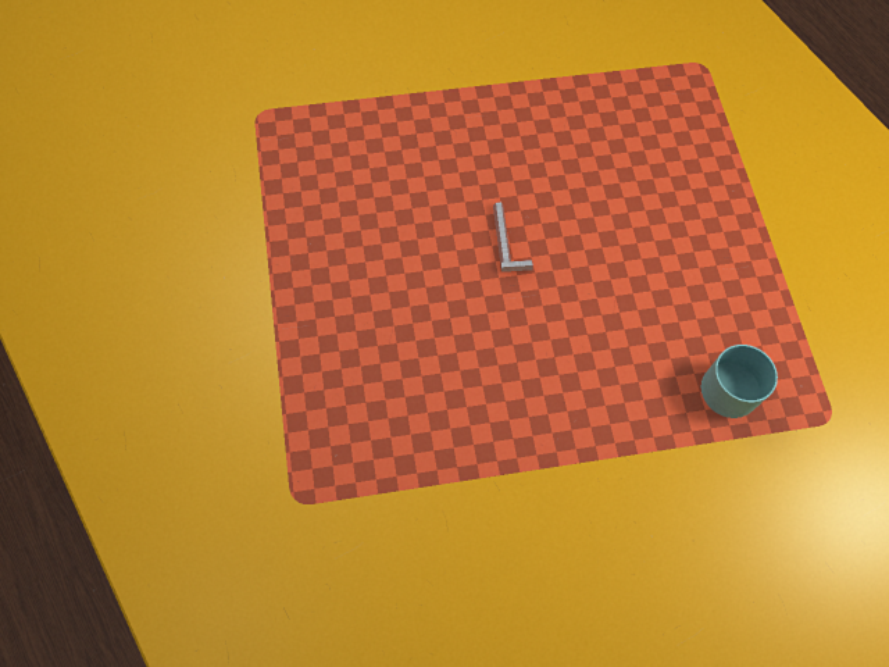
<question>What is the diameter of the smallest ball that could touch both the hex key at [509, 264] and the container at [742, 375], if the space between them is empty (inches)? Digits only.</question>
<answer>5.8</answer>
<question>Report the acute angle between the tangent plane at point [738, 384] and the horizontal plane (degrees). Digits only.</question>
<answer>0</answer>
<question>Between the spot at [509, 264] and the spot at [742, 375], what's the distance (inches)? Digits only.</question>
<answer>7.4</answer>
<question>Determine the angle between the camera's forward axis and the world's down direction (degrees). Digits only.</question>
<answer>24</answer>
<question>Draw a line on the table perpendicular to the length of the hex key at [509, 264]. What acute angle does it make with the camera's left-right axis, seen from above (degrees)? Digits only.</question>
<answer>9</answer>
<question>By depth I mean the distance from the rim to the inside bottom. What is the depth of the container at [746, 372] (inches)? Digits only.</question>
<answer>1.2</answer>
